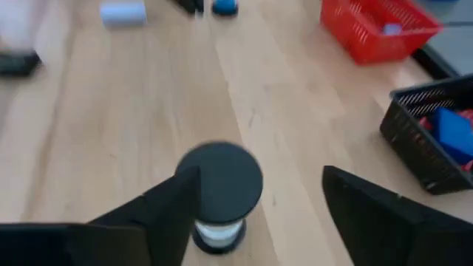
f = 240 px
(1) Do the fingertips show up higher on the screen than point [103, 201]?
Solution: Yes.
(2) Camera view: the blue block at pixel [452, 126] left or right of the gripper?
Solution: Right, no doubt.
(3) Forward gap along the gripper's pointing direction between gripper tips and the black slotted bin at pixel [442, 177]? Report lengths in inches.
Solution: About 3.6 inches.
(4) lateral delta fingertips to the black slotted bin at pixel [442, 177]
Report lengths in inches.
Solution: Estimate: 6.8 inches right.
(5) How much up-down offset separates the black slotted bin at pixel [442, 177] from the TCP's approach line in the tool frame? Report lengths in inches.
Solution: Looks like 2.2 inches down.
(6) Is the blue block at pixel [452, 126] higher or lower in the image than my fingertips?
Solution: The blue block at pixel [452, 126] is higher in the image.
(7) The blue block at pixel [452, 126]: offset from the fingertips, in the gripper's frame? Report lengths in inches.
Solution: Move 8.5 inches right, 0.9 inches down and 5.6 inches forward.
